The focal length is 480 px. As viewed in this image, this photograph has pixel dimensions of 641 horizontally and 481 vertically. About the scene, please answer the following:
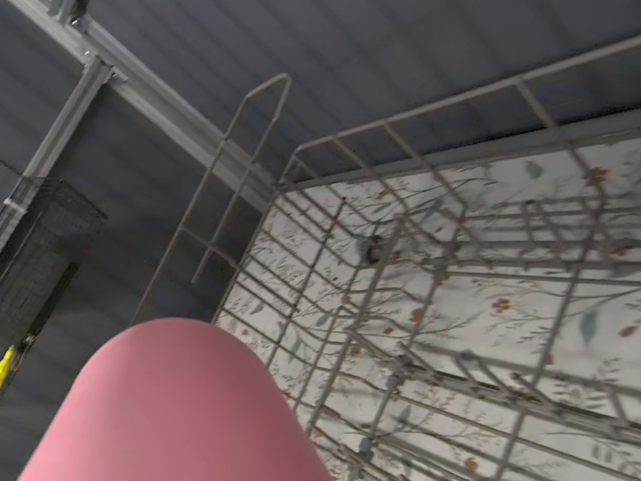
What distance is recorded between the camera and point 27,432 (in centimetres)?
67.5

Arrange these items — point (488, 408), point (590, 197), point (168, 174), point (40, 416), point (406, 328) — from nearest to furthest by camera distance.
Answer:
point (488, 408), point (590, 197), point (406, 328), point (40, 416), point (168, 174)

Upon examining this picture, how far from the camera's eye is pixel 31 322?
0.56 metres

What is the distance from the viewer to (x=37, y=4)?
2.259 feet

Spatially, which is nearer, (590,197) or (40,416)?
(590,197)

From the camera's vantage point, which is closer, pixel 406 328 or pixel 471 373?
pixel 471 373

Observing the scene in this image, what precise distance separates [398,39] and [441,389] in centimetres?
33.7

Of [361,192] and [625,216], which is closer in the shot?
[625,216]

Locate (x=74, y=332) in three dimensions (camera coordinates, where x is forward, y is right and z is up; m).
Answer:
(0.730, -0.413, -0.144)

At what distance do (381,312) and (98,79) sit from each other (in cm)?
56.8

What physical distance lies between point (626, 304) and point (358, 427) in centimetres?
22.7

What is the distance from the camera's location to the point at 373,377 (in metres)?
0.52

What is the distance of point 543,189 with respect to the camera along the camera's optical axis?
1.708ft

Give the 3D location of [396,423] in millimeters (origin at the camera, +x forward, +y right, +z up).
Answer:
(475, 65, -161)

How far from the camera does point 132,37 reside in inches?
28.95

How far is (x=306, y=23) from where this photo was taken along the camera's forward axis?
592mm

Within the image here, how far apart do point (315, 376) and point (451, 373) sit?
167mm

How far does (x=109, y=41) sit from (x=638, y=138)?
0.68 metres

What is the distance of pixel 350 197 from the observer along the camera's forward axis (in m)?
0.73

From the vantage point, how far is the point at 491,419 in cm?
42.4

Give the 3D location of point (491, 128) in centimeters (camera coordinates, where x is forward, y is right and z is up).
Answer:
(63.2, 17.8, 11.4)

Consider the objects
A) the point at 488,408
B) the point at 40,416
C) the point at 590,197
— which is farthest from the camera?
the point at 40,416

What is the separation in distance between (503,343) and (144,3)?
0.59 metres
